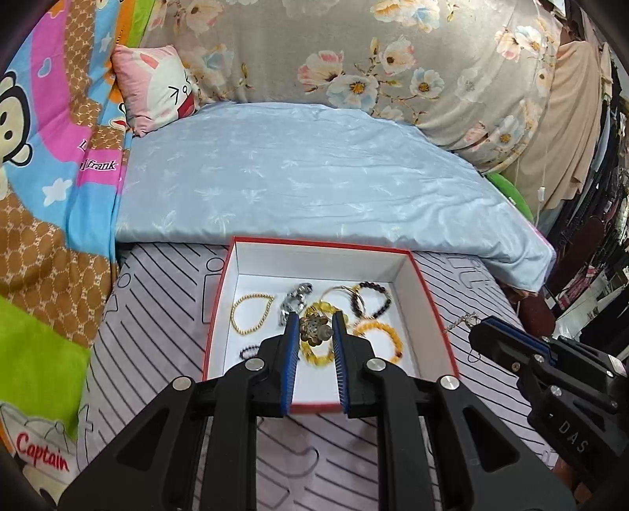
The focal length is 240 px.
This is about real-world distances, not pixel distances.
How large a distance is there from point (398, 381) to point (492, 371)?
0.317m

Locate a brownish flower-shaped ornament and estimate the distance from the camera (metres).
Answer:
(315, 329), 0.127 metres

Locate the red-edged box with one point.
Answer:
[432,299]

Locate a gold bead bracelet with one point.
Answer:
(251,314)

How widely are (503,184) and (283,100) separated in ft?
3.561

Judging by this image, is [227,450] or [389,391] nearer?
[227,450]

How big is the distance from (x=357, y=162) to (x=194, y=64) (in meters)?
0.803

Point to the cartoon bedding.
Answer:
(51, 165)

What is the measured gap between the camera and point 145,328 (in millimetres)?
223

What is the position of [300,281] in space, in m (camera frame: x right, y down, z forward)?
(-0.019, 0.034, 0.319)

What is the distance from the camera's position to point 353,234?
35.9 centimetres

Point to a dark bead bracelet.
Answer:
[373, 299]

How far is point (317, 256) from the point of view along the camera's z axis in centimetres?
30.1

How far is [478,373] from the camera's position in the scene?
0.245 meters

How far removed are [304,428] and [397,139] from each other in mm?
966

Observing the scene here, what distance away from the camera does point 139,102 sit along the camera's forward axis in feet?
1.573

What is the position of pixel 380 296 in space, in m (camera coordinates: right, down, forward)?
(0.090, 0.057, 0.322)

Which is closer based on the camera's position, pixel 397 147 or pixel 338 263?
pixel 338 263

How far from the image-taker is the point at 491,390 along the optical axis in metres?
0.225

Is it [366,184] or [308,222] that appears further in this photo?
[366,184]

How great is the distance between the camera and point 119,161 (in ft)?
1.124

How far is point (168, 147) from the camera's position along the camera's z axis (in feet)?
1.585
